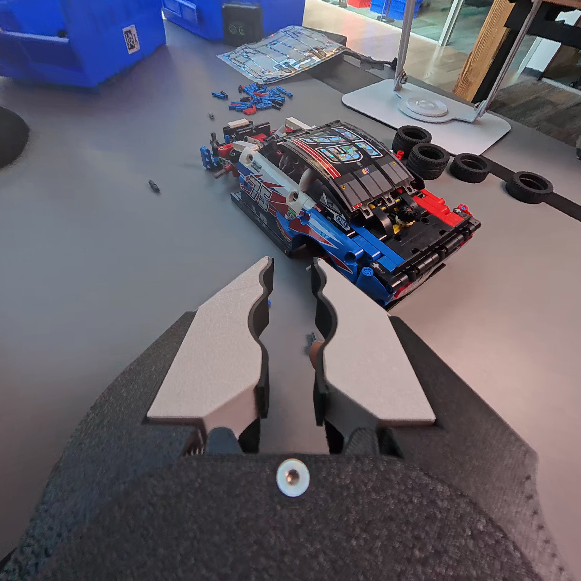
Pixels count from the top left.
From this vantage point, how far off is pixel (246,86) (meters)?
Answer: From the viewpoint of this photo, pixel (246,86) is 0.441 metres away.
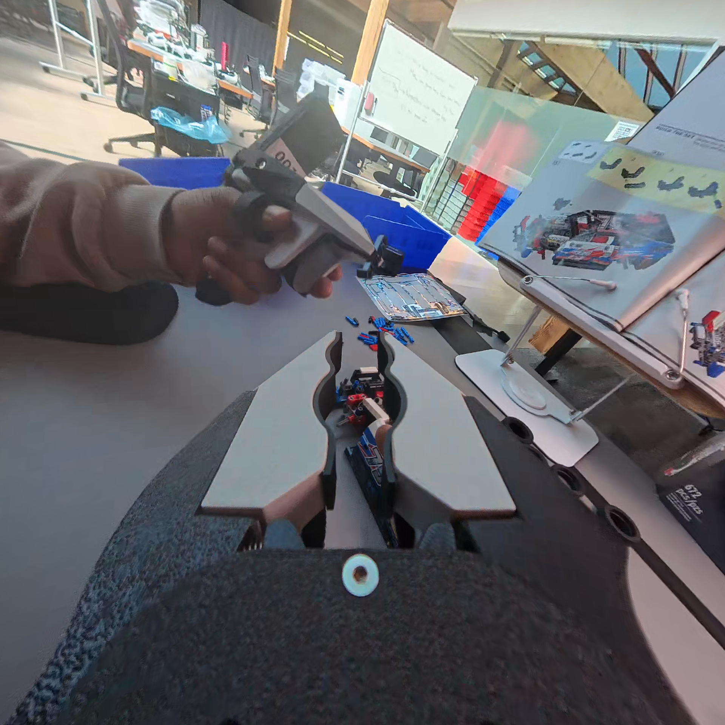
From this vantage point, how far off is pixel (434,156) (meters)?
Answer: From the viewpoint of this photo, pixel (434,156) is 3.297 metres away.
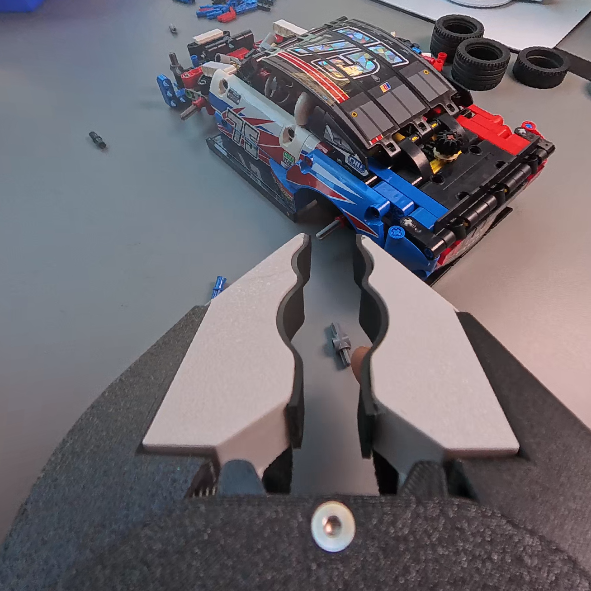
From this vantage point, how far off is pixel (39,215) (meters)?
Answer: From the viewpoint of this photo, pixel (39,215) is 0.242 metres away.
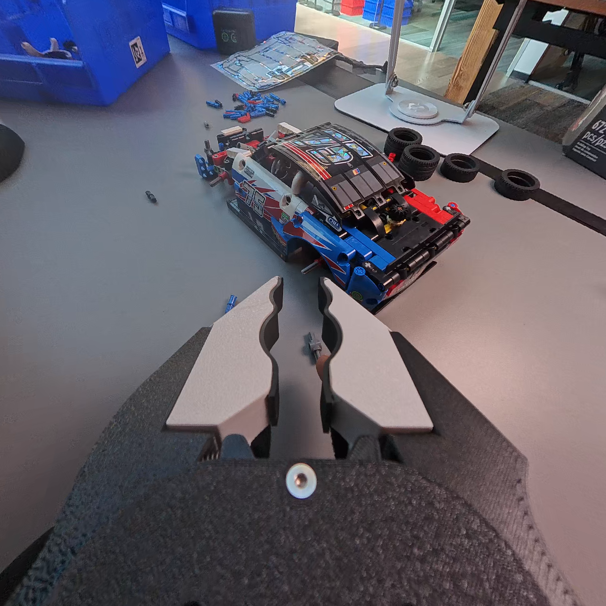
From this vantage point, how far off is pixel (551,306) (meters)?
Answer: From the viewpoint of this photo, pixel (551,306) is 0.213 metres away.
